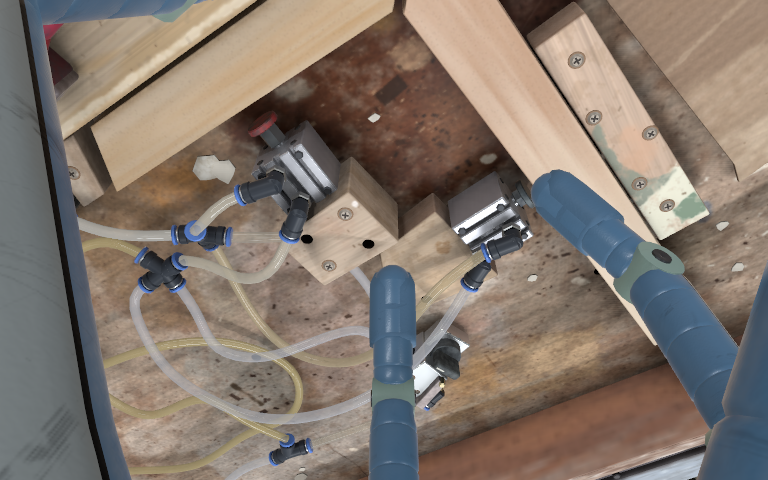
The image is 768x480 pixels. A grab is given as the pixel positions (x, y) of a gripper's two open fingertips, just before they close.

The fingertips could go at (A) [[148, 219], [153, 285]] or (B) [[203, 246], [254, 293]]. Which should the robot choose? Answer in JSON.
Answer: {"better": "A", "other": "finger_hits_object"}

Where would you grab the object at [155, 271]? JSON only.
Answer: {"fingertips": [[130, 238], [206, 270]]}

